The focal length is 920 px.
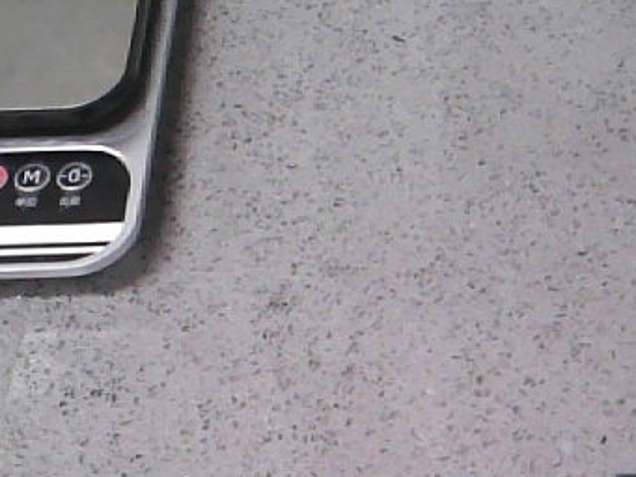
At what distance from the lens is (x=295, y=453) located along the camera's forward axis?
0.276 metres

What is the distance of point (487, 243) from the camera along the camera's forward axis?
1.036 feet

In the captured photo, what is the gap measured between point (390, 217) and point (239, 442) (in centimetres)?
9.8

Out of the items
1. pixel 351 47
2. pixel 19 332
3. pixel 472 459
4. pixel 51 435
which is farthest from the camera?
pixel 351 47

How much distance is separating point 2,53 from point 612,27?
23.5cm

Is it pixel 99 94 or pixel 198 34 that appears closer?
pixel 99 94

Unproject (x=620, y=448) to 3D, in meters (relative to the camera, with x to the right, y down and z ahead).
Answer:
(0.090, 0.062, 0.266)

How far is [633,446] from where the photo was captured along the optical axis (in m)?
0.266

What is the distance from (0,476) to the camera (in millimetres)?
282

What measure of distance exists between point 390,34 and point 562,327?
153 millimetres

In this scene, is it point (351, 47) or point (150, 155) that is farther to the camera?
point (351, 47)

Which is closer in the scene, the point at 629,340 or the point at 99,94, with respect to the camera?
the point at 629,340

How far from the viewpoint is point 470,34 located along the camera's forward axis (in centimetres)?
37.9

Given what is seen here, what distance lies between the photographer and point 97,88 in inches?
12.89

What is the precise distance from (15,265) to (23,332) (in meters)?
0.023

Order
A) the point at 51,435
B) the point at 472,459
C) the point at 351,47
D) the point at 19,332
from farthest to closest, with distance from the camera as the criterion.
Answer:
the point at 351,47 → the point at 19,332 → the point at 51,435 → the point at 472,459

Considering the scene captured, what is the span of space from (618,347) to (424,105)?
125 mm

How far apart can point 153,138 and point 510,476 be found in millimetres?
169

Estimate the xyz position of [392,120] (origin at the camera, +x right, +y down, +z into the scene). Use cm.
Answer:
(2.9, -4.5, 35.5)

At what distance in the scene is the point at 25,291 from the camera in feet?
1.059

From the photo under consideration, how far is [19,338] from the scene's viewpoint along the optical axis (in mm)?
311

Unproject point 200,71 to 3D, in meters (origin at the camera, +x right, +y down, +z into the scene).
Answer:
(-0.047, -0.067, 0.380)

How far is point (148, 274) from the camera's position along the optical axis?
1.055ft
